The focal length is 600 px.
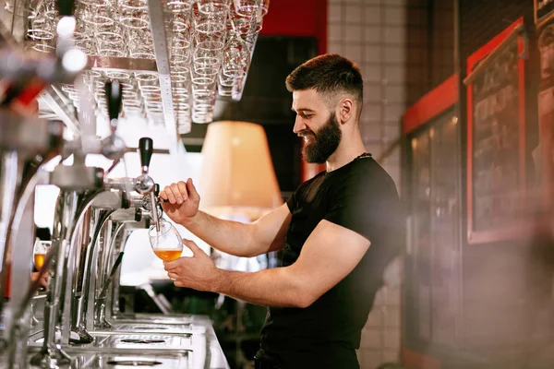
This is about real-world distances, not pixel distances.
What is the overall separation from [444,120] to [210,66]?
2015 millimetres

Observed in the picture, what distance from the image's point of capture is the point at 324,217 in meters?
1.73

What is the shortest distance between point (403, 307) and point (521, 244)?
1.63 m

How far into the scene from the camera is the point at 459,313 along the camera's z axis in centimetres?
287

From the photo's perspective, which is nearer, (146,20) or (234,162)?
(146,20)

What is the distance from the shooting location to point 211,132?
3.37 meters

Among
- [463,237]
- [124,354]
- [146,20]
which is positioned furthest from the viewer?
[463,237]

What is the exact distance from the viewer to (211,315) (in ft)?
11.4

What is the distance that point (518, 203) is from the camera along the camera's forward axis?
2.30 metres

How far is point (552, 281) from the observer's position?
2096 millimetres

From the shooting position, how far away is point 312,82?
193cm

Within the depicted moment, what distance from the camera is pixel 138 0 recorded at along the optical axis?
1482 mm

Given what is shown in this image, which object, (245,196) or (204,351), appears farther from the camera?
(245,196)

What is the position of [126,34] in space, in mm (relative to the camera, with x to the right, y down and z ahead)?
(-407, -404, 1620)

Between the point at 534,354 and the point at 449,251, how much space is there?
4.31ft

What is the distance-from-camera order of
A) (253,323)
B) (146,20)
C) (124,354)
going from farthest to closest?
(253,323) > (146,20) > (124,354)

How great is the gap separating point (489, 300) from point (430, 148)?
118 centimetres

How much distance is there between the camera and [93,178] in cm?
106

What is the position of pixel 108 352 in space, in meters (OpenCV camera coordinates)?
(-0.36, 0.36, 1.29)

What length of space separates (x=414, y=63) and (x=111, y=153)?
311cm

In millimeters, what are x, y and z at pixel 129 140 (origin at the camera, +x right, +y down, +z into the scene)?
(-921, -274, 3758)

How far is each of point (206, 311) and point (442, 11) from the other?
8.09ft

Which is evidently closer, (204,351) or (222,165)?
(204,351)
